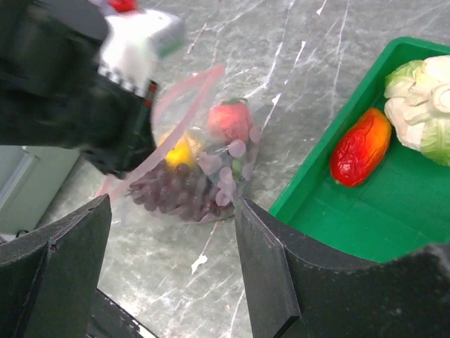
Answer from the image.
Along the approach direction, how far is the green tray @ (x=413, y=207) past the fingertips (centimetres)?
12.7
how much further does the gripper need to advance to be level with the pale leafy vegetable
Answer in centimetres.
20.3
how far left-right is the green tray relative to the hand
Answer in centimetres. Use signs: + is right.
29.3
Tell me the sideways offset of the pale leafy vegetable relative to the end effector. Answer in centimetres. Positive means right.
28.4
